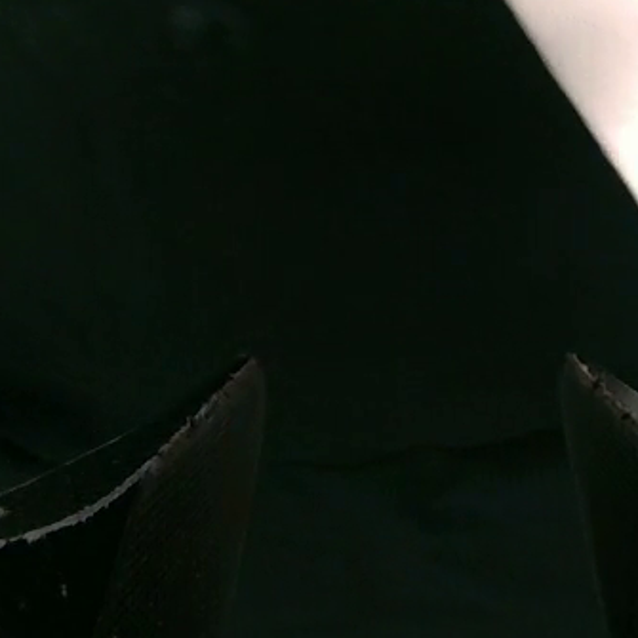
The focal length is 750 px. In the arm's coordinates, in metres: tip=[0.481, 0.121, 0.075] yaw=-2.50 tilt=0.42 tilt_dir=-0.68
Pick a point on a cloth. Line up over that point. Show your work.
Cloth: pixel (275, 136)
Spot straight below the gripper: (439, 235)
Offset right in the picture ≈ -0.041 m
Offset up in the picture ≈ 0.027 m
Picture right, in the arm's axes = (cos(yaw), sin(yaw)) = (cos(-2.50), sin(-2.50)) = (-0.801, -0.598)
Picture up, in the arm's axes = (-sin(yaw), cos(yaw)) = (0.598, -0.801)
Move = offset right * picture right + offset up * picture up = -0.041 * (-0.801, -0.598) + 0.027 * (0.598, -0.801) = (0.049, 0.003) m
Goal = tip + move = (0.481, 0.121) + (0.049, 0.003) = (0.530, 0.124) m
Distance to move = sqrt(0.049^2 + 0.003^2) = 0.049 m
Already lined up (within 0.02 m)? 0.049 >= 0.02, so no
